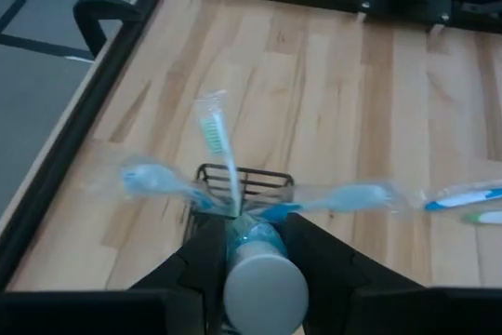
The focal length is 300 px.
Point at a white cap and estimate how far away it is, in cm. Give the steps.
Location: (266, 288)
Opposite edges: (224, 294), (308, 294)
Size in the image = 308 − 224 = 84 px
True size ≈ 2.2 cm
Distance from the camera = focal length × true size / size in the image = 300 × 2.2 / 84 = 7.9 cm
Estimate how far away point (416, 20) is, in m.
0.422
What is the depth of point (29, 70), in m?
1.541
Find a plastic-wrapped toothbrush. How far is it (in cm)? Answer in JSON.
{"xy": [222, 144], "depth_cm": 21.7}
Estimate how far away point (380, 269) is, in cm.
6.6
